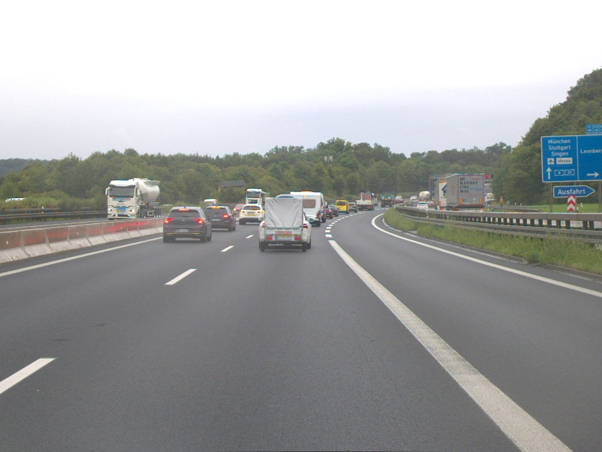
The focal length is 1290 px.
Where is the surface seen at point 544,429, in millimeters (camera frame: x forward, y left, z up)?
(8799, -1668, -1384)

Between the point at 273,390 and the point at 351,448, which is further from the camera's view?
the point at 273,390

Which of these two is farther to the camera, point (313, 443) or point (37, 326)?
point (37, 326)

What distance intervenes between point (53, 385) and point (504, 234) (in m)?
35.8

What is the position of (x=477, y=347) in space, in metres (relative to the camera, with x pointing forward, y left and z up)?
(14.13, -1.94, -1.32)

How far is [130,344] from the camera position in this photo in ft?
46.7

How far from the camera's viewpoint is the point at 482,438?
8407 mm

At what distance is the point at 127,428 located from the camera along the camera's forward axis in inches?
347

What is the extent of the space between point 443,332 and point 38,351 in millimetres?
4843

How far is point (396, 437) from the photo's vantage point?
339 inches

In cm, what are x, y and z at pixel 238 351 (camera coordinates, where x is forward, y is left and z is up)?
(1346, 65, -130)

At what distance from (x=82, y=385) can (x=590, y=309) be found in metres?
10.1

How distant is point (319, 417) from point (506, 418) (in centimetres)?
135

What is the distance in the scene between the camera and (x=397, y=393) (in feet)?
34.7

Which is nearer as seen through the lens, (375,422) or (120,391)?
(375,422)

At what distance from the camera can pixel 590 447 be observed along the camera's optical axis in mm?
8182

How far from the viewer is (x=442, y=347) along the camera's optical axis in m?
14.0

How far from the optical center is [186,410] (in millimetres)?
9573

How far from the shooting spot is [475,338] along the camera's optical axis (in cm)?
1484

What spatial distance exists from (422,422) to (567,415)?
112 centimetres

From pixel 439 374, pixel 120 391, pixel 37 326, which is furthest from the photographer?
pixel 37 326

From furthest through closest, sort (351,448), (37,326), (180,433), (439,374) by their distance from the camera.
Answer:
(37,326) → (439,374) → (180,433) → (351,448)

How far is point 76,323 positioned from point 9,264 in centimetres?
1529
